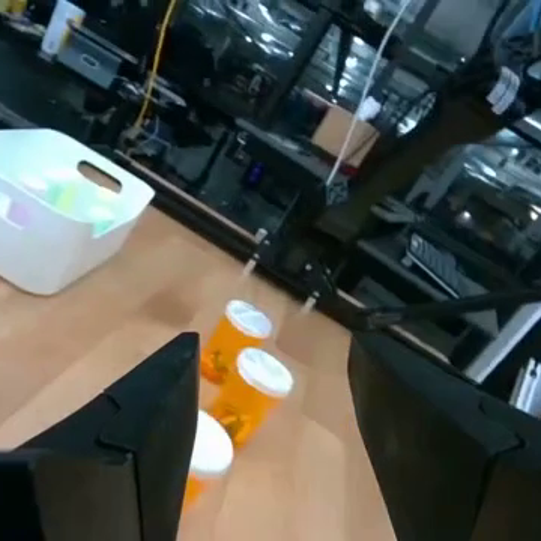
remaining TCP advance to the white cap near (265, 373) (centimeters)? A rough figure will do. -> 22
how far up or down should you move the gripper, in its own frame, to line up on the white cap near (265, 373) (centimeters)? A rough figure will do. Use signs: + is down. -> 14
